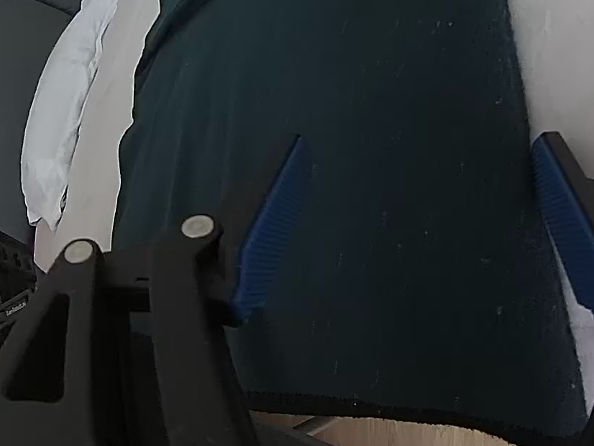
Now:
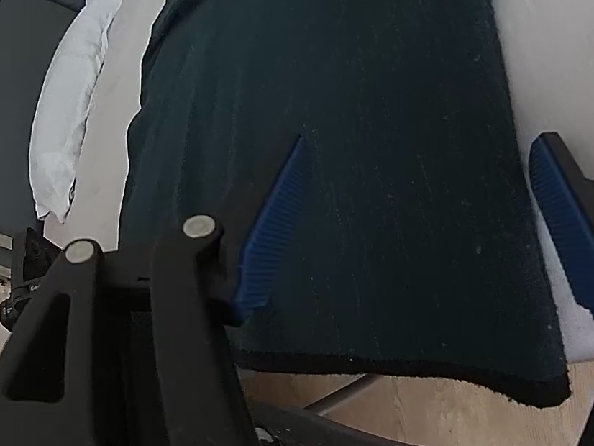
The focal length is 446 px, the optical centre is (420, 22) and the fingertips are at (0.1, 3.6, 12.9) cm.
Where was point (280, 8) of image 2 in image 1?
[279, 27]
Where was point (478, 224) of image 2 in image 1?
[489, 261]
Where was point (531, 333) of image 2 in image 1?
[553, 388]
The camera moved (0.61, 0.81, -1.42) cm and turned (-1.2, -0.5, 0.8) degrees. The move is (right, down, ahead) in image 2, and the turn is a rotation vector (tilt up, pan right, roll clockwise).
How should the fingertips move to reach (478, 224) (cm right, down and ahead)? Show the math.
Match in image 1: (489, 261)
Lens distortion: too large to triangulate
Estimated depth ≈ 12.2 cm
Right of the camera ≈ 1.7 cm
Down from the camera ≈ 6.0 cm
From the fingertips = (right, down, depth) - fingertips = (1.7, 6.0, 12.2) - (0.1, 3.6, 12.9) = (1.6, 2.4, -0.7) cm
Between the fingers? no
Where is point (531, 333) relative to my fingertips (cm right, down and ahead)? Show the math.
Match in image 1: (553, 388)
Lens distortion: too large to triangulate
Estimated depth ≈ 9.8 cm
Right of the camera ≈ 3.1 cm
Down from the camera ≈ 8.5 cm
From the fingertips = (right, down, depth) - fingertips = (3.1, 8.5, 9.8) - (0.1, 3.6, 12.9) = (3.0, 4.9, -3.1) cm
Between the fingers? no
